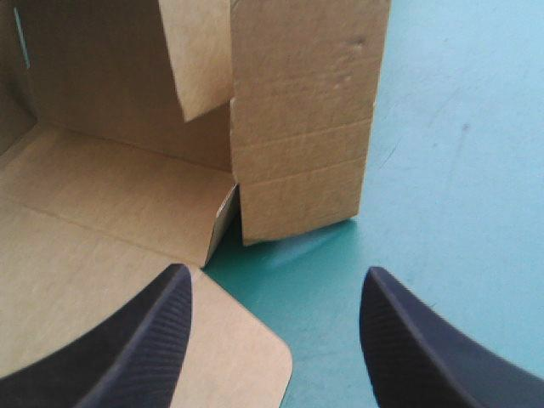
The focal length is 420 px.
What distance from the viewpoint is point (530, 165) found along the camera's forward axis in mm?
369

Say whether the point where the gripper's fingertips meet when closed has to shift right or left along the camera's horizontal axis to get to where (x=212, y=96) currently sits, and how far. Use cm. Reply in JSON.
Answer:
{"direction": "left", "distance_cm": 4.0}

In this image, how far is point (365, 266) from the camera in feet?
1.074

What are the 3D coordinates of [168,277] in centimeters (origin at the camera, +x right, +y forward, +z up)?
(-2.6, 10.7, -2.4)

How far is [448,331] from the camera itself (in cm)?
8.6

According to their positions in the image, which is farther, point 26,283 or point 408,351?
point 26,283

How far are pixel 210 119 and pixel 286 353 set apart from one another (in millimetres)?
205

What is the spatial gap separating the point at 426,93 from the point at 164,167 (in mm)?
280

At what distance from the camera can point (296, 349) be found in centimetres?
29.4

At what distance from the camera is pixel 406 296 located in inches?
3.95

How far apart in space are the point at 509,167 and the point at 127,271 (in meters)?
0.337

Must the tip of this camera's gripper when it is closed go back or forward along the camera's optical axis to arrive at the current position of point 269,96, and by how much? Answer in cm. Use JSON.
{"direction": "forward", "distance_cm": 13.7}

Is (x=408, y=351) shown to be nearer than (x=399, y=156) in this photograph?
Yes

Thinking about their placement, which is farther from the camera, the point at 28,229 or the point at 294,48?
the point at 28,229

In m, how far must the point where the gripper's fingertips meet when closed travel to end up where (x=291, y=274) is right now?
0.211

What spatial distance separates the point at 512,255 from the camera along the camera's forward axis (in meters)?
0.320

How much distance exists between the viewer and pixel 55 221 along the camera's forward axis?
0.382 meters

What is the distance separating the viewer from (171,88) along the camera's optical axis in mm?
371

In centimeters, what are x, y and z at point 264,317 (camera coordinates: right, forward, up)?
(-0.5, 31.0, -9.8)

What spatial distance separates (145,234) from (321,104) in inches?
7.60

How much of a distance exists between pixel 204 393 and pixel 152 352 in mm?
220

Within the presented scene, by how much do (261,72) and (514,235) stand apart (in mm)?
237

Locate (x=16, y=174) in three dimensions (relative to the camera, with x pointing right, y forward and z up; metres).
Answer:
(-0.254, 0.424, 0.010)

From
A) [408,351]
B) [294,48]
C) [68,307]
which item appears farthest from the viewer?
[68,307]

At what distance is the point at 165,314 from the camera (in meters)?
0.096

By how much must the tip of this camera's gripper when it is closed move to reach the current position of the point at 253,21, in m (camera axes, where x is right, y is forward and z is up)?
(-0.011, 0.106, 0.120)

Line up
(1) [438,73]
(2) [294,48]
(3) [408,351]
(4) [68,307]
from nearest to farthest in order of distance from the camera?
1. (3) [408,351]
2. (2) [294,48]
3. (4) [68,307]
4. (1) [438,73]
